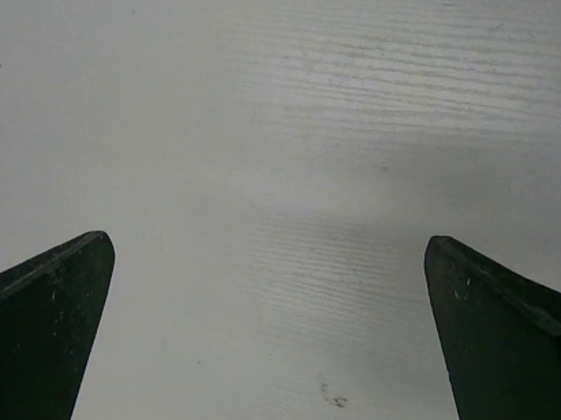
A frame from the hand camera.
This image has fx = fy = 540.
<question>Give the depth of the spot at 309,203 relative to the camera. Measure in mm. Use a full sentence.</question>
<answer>The photo places the spot at 309,203 at a depth of 284 millimetres.</answer>
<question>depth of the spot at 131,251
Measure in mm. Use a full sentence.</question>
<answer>The spot at 131,251 lies at roughly 319 millimetres from the camera.</answer>
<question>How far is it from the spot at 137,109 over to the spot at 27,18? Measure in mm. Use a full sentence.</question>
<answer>distance from the spot at 137,109 to the spot at 27,18 is roughly 93 millimetres</answer>
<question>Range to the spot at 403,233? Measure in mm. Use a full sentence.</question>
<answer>The spot at 403,233 is at a depth of 272 millimetres.</answer>
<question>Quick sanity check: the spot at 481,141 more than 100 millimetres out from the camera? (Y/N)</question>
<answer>Y</answer>
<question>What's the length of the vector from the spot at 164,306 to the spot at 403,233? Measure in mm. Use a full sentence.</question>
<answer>The spot at 164,306 and the spot at 403,233 sit about 146 millimetres from each other.</answer>
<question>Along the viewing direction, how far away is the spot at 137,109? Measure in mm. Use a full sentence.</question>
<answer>The z-distance from the camera to the spot at 137,109 is 305 millimetres.</answer>
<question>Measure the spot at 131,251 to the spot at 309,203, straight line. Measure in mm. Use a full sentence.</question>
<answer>distance from the spot at 131,251 to the spot at 309,203 is roughly 113 millimetres</answer>
